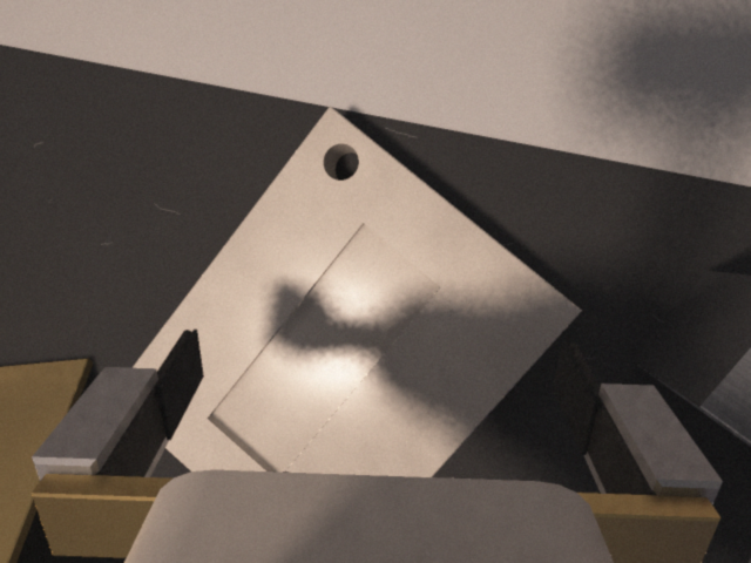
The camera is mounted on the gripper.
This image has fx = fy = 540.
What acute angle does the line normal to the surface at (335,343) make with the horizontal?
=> Around 90 degrees
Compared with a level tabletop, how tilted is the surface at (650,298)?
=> Around 0 degrees
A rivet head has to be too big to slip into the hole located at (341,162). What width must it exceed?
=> Around 0.6 in
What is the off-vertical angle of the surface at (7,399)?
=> Around 48 degrees
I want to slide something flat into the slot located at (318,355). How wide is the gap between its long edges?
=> Around 1.5 in
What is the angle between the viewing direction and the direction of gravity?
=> Around 9 degrees
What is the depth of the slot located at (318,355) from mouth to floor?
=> Around 0.2 in
